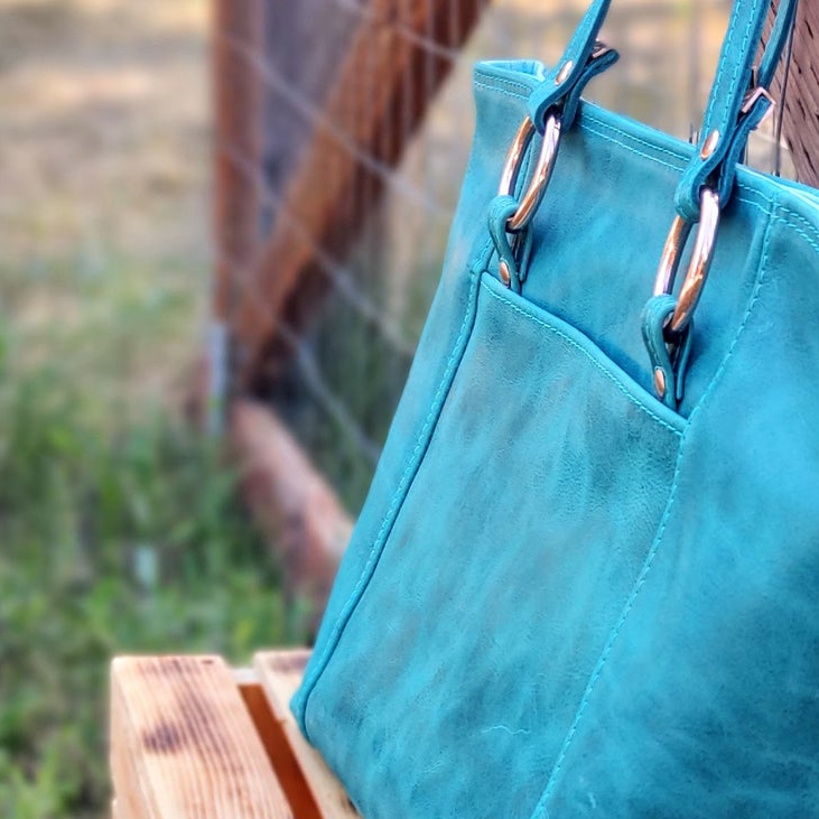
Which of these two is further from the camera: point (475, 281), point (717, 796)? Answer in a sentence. Between point (475, 281) and point (717, 796), the object deeper in the scene is point (475, 281).
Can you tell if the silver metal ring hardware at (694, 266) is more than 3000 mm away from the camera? No
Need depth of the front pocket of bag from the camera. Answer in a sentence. The camera's distance to the front pocket of bag comes out to 1142 mm.
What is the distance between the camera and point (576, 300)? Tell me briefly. The distance between the lens and point (576, 300) is 1157 mm.
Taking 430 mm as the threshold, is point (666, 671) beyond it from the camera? Yes
